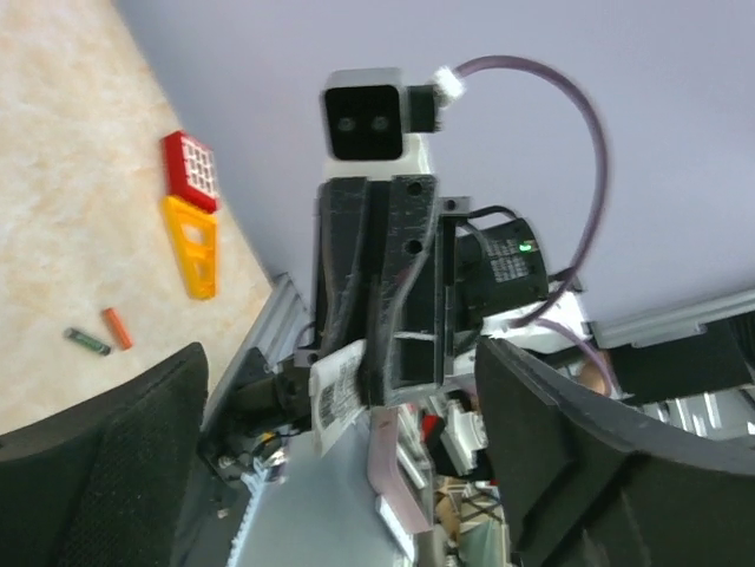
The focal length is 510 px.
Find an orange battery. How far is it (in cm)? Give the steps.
Location: (112, 318)
Opposite edges: (107, 308), (127, 349)
Size in the image = √((127 − 107)² + (349 − 308)²) = 46 px
Real size ≈ 4.3 cm
Distance from the camera = focal length × real size / size in the image = 510 × 4.3 / 46 = 47.7 cm
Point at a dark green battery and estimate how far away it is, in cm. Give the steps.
Location: (91, 343)
Opposite edges: (66, 331), (110, 352)
Size in the image = √((110 − 66)² + (352 − 331)²) = 49 px
Real size ≈ 4.3 cm
Distance from the camera = focal length × real size / size in the image = 510 × 4.3 / 49 = 44.8 cm
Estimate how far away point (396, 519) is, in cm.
94.2
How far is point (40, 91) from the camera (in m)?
0.51
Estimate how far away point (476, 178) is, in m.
0.77
